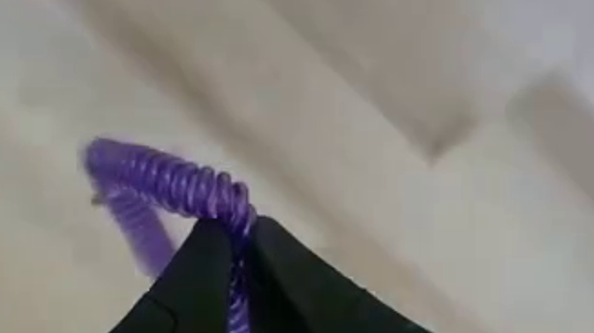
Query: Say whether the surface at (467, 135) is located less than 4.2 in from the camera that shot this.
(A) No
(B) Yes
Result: (A) No
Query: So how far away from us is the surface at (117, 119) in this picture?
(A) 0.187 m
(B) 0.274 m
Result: (A) 0.187 m
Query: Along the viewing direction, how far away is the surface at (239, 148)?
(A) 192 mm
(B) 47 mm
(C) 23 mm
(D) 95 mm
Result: (A) 192 mm
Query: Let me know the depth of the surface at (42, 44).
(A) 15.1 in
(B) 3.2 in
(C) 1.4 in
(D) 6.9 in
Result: (D) 6.9 in
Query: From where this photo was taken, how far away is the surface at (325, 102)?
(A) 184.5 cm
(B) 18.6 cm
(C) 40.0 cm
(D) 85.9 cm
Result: (B) 18.6 cm
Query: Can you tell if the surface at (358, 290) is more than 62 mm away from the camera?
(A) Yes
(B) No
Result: (A) Yes
